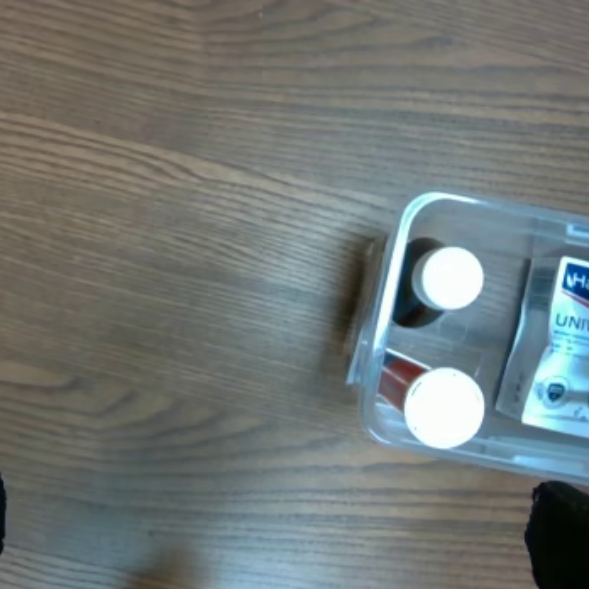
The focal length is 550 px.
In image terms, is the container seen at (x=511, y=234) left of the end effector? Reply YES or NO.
NO
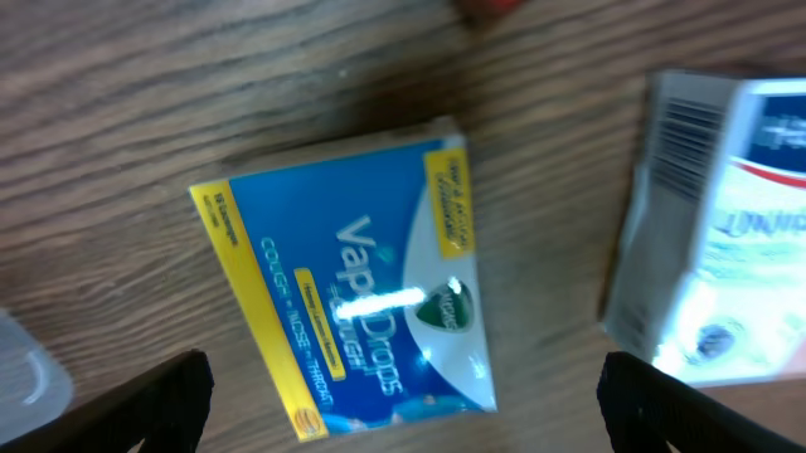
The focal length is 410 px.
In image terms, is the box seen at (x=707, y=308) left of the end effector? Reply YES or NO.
NO
